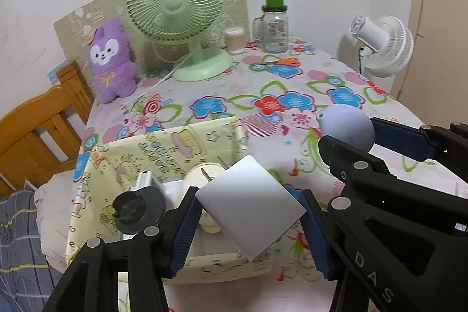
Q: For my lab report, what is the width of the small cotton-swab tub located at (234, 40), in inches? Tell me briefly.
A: Looks like 2.6 inches.
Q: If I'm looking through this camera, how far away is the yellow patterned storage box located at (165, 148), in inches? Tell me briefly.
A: The depth is 9.1 inches.
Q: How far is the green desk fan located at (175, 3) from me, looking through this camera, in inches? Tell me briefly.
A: Its depth is about 12.3 inches.
